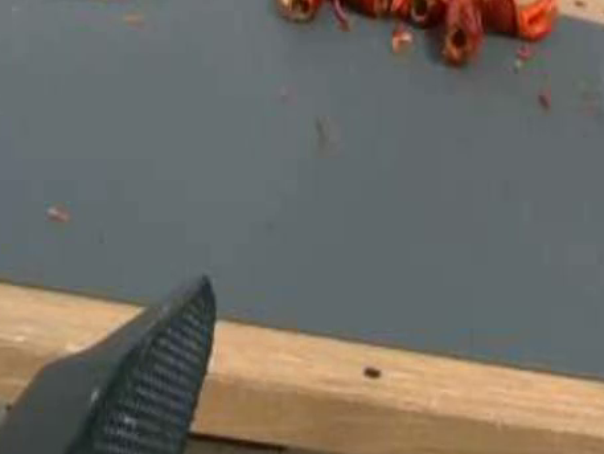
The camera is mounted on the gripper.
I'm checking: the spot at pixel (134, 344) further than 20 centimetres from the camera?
Nope.
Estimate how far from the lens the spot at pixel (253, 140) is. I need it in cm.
33.1 centimetres.
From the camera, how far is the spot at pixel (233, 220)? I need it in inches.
11.1 inches.
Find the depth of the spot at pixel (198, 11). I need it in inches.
17.3 inches.
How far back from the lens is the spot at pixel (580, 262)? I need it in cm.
28.5 centimetres.
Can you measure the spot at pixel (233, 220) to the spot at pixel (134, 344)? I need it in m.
0.185 metres.
